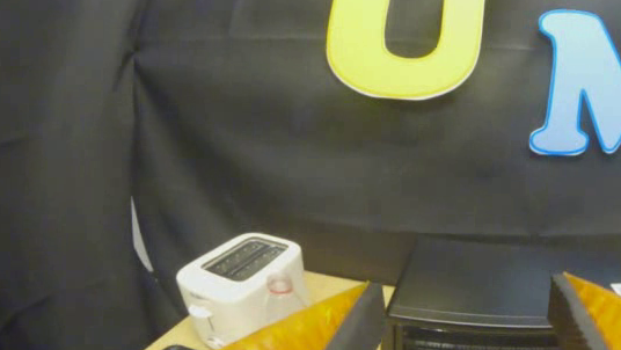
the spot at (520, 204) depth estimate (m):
0.62
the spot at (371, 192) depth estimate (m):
0.73
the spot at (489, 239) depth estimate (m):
0.66
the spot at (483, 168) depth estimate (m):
0.63
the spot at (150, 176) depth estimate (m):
0.90
